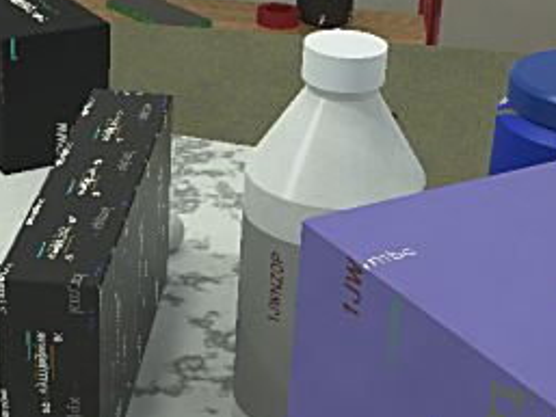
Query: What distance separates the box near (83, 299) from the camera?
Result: 50.1 centimeters.
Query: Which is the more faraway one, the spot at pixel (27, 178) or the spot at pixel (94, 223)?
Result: The spot at pixel (27, 178).
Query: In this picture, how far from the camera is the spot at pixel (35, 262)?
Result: 51.1 centimeters.
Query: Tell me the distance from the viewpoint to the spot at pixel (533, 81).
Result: 61.2 centimeters.
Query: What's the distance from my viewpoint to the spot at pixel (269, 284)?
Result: 54.0 centimeters.
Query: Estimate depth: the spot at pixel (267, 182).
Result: 52.8 centimeters.
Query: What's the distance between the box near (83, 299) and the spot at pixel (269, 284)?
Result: 7.5 centimeters.
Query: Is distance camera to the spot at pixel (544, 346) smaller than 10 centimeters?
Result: No.
